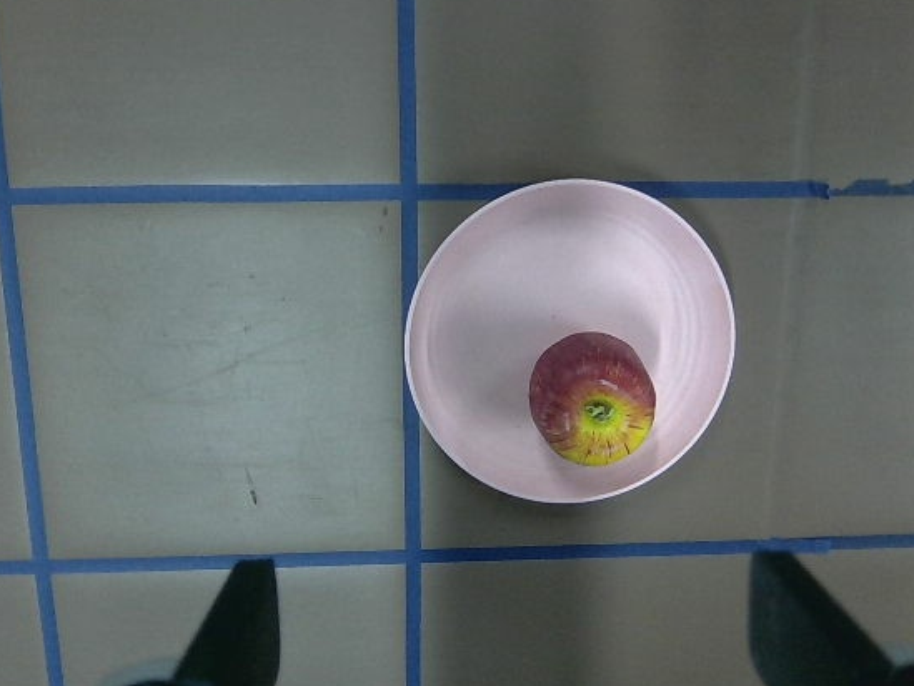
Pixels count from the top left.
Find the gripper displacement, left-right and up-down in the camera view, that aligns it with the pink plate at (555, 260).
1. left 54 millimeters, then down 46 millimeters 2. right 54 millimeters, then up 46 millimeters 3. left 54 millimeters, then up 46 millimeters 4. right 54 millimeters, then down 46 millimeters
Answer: 2
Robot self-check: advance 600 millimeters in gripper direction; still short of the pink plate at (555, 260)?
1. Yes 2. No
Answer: 2
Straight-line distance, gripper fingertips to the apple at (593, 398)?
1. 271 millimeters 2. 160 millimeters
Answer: 1
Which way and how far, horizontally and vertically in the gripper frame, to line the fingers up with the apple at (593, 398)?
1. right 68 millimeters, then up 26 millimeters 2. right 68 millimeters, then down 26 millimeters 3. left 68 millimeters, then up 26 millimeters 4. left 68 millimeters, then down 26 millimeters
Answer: 2
